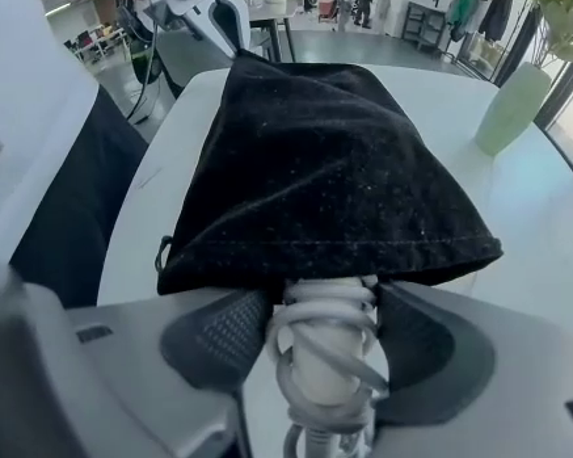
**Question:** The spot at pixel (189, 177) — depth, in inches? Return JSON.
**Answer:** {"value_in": 7.6}

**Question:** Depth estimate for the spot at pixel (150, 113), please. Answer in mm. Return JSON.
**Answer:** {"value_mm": 1639}

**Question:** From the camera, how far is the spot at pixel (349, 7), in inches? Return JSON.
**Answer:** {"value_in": 84.0}

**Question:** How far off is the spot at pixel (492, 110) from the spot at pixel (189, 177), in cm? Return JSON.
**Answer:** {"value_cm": 36.2}

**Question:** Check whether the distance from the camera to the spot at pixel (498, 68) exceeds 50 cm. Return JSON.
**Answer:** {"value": true}

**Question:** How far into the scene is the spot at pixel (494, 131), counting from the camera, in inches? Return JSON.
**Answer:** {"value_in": 5.5}

